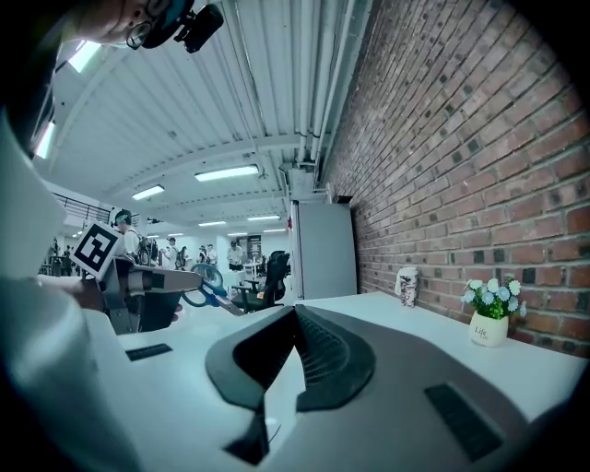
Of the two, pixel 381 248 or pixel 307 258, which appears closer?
pixel 381 248

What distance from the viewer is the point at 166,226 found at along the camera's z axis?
341.8 cm

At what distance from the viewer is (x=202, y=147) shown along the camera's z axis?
190.3cm

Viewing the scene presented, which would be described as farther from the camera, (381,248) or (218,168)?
(218,168)

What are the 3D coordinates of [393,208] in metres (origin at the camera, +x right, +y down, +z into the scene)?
(0.570, -0.175, 0.715)

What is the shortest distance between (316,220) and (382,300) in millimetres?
793

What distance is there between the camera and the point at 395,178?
2.135ft

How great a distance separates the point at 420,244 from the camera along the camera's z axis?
1.719ft

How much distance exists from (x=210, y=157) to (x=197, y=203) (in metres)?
2.138

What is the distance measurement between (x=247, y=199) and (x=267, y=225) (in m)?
0.897

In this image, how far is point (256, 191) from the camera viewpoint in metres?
3.620

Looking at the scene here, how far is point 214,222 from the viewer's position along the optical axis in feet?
11.429

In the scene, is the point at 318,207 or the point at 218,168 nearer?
the point at 318,207

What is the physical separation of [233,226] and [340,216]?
3.124 meters

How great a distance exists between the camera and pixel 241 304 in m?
1.572

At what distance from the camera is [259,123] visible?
1610mm

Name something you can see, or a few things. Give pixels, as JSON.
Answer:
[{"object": "scissors", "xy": [205, 290]}]

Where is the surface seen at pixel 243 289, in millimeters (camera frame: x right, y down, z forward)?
(-627, 618, 1562)
